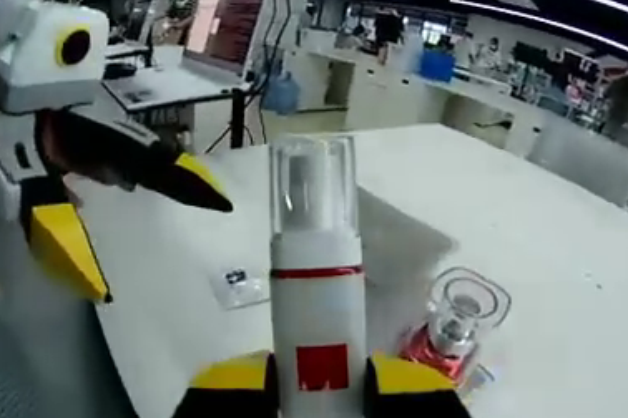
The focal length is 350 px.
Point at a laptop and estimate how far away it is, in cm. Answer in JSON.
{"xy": [226, 19], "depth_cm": 69.7}
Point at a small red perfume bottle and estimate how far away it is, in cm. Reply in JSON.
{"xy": [449, 324], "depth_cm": 15.2}
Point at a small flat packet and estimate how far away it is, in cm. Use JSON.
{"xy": [238, 286], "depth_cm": 36.5}
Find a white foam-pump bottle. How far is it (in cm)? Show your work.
Position in the image: (319, 302)
Edges: (272, 312), (364, 308)
Size in the image = sqrt((364 - 272)**2 + (312 - 308)**2) = 92 px
True size ~ 2.7 cm
Distance = focal length * true size / size in the image = 350 * 2.7 / 92 = 10.3 cm
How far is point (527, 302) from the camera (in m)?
0.388
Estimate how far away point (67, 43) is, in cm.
14.3
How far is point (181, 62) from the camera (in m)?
0.863
